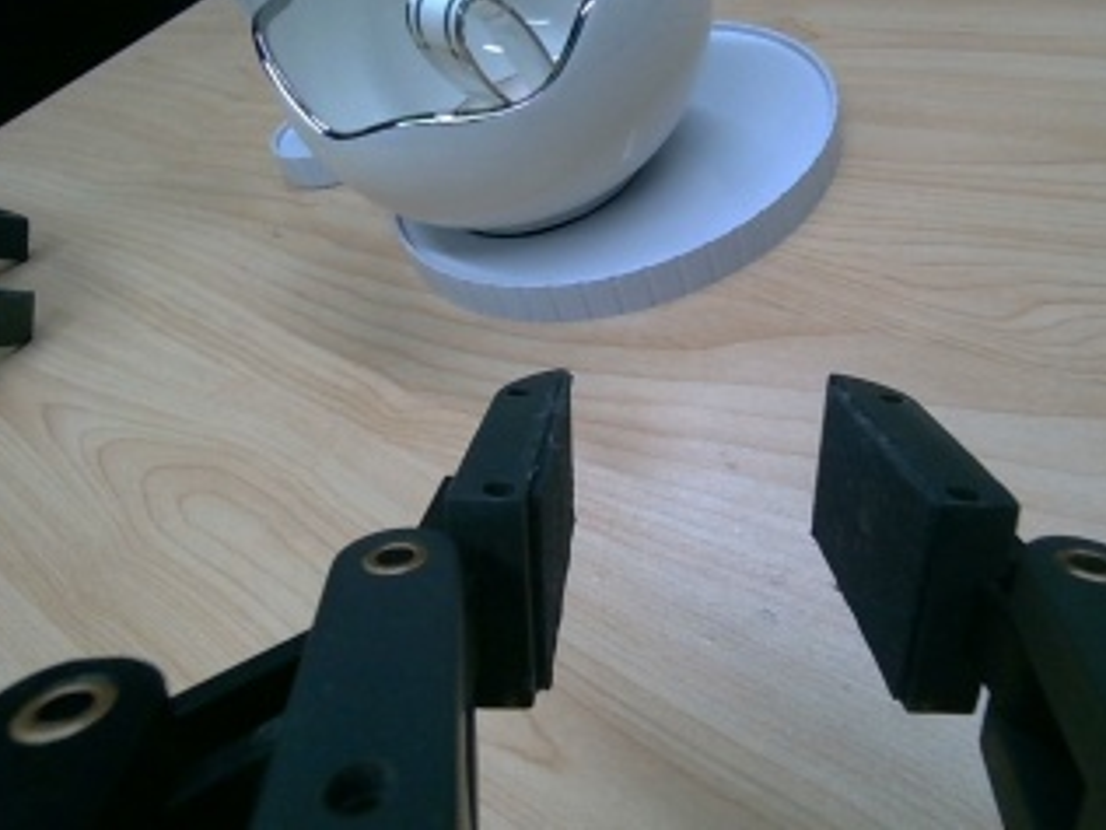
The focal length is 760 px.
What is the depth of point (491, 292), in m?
0.243
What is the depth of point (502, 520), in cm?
7.6
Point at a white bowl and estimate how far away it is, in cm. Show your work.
Location: (498, 159)
Opposite edges: (288, 110), (684, 110)
Size in pixels = 684 − 288 = 396 px
Physical size ≈ 11.3 cm
Depth = focal length × physical size / size in pixels = 760 × 11.3 / 396 = 21.7 cm
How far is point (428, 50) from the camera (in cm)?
18.2
